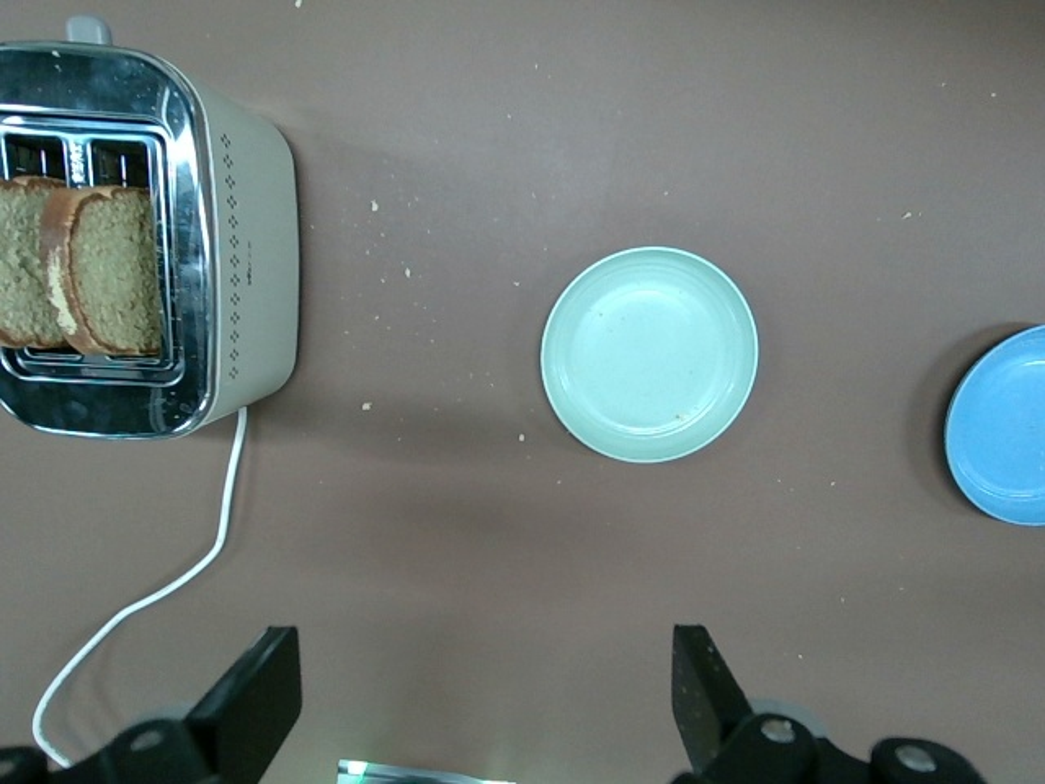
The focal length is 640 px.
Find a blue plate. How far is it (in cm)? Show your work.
Location: (1000, 428)
Opposite edges: (994, 347), (994, 516)
Span in pixels = 516 − 347 = 169 px
Physical span ≈ 16.7 cm
Distance = focal length × physical span / span in pixels = 640 × 16.7 / 169 = 63.2 cm
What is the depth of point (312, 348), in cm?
59.2
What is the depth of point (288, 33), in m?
0.539
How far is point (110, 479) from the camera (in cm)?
61.6
